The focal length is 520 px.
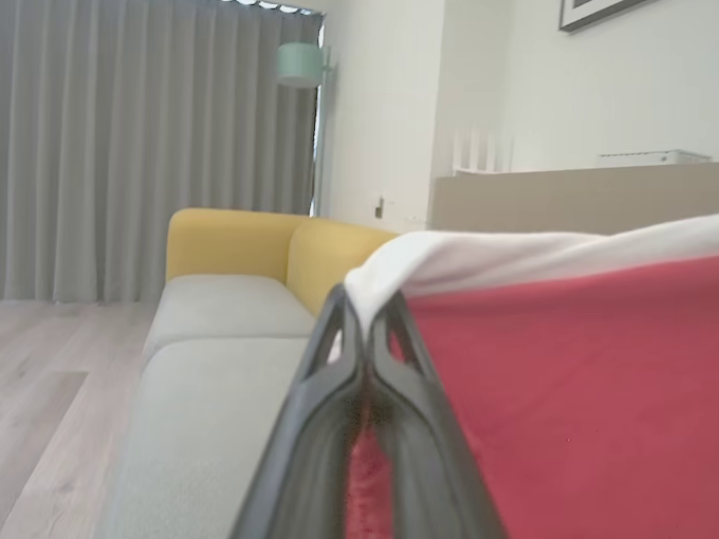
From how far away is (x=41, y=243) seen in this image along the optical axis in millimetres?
3230

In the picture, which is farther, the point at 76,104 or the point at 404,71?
the point at 76,104

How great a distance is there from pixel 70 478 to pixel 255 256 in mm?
1535

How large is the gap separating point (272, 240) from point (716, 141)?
2.059 meters

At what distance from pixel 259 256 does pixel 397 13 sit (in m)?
1.367

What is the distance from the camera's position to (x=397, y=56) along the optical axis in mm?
2231

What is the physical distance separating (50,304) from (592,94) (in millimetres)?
3210

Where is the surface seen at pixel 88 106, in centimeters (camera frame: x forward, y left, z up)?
(320.8, 171.5, 103.5)

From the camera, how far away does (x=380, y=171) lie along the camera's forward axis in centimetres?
236.1

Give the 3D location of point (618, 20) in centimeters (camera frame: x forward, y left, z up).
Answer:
(139.1, -71.7, 69.1)

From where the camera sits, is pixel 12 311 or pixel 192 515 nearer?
pixel 192 515

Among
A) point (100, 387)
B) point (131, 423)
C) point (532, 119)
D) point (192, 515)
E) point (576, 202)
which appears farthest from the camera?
point (100, 387)

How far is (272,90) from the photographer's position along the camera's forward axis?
3.569 m

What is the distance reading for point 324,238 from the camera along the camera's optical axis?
209.3 centimetres

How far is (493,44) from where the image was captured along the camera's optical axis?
6.105 ft

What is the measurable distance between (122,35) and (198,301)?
2274mm

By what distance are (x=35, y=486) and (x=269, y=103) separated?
2.852m

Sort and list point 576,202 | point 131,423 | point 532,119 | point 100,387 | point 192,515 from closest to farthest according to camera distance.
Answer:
point 192,515
point 131,423
point 576,202
point 532,119
point 100,387

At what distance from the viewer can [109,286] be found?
340.7cm

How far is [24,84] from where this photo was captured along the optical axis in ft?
10.175

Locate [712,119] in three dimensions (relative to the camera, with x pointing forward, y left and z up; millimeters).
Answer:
(1127, -791, 336)

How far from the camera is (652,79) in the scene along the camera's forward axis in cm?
128.0

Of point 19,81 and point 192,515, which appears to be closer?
point 192,515
